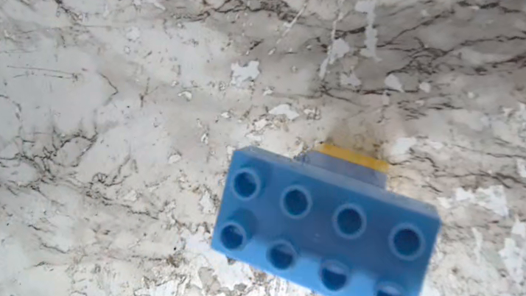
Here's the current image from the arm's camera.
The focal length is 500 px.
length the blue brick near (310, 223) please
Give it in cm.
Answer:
6.2 centimetres
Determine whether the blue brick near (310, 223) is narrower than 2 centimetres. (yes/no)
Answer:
no
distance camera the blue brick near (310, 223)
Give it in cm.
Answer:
14.8 centimetres
